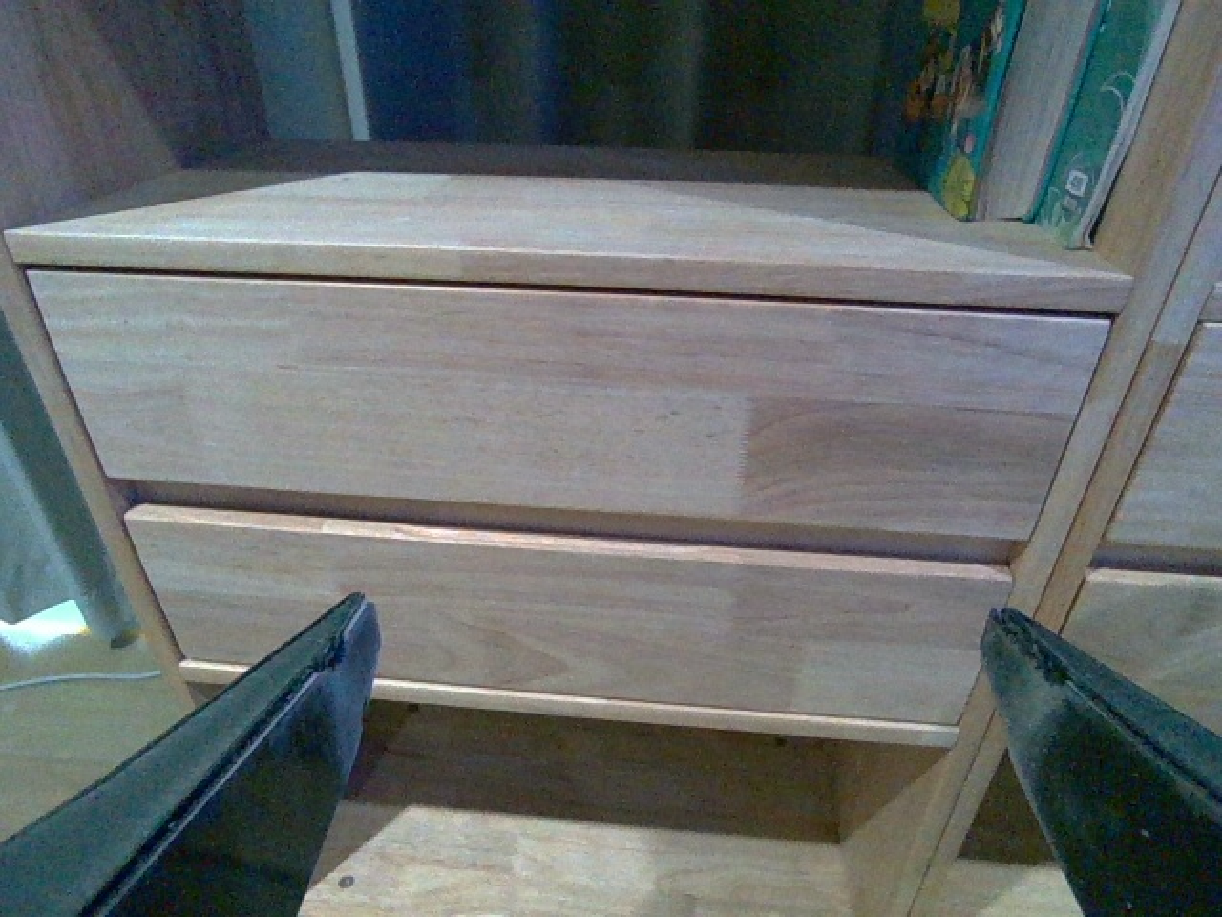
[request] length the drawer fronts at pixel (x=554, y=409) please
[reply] 54.3 centimeters
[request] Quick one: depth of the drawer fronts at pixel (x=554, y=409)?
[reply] 40.6 centimeters
